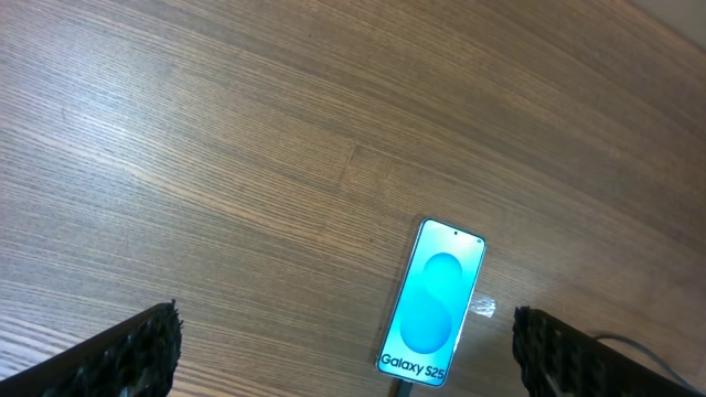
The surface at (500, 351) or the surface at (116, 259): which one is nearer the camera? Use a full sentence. From the camera's viewpoint, the closer of the surface at (500, 351) and the surface at (116, 259) is the surface at (116, 259).
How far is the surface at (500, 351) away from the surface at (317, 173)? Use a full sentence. The distance from the surface at (500, 351) to the surface at (317, 173) is 0.252 meters.
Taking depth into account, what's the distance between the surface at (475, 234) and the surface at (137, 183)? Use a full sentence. The direct distance between the surface at (475, 234) and the surface at (137, 183) works out to 0.300 meters.
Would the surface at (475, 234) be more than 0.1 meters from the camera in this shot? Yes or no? yes
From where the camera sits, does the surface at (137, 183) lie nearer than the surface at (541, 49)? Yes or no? yes
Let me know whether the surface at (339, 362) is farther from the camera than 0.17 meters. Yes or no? yes
